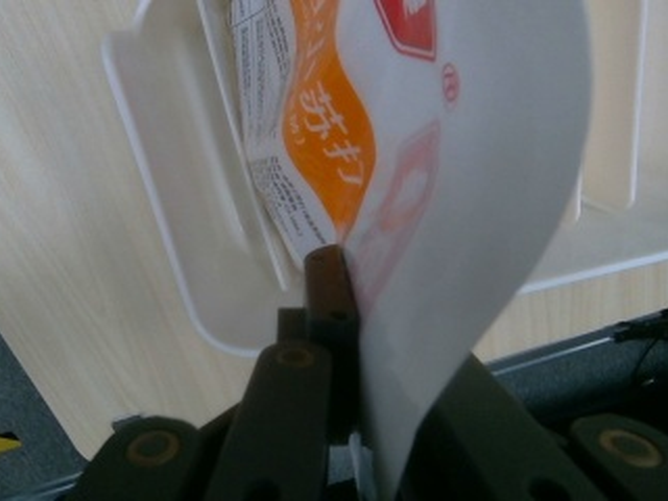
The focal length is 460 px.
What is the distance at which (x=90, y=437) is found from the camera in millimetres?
296

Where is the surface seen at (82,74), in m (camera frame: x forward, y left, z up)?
(0.215, 0.125, 0.088)

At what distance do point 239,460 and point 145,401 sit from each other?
0.278 m

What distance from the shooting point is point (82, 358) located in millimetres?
273

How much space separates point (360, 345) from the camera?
84mm

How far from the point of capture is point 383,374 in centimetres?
7.5

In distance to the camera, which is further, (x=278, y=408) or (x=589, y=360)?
(x=589, y=360)

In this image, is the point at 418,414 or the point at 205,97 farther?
the point at 205,97

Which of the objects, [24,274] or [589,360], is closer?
[24,274]

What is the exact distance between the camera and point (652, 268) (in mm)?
315

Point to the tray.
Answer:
(170, 186)

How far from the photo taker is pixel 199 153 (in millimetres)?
238

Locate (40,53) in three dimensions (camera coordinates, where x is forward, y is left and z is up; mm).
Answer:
(208, 143, 96)

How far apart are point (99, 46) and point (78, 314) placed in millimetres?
153

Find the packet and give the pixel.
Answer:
(439,147)

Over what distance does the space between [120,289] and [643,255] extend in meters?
0.263

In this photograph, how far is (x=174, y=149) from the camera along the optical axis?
23.8 centimetres

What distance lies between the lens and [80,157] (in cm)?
23.0

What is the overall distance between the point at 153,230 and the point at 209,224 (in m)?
0.033
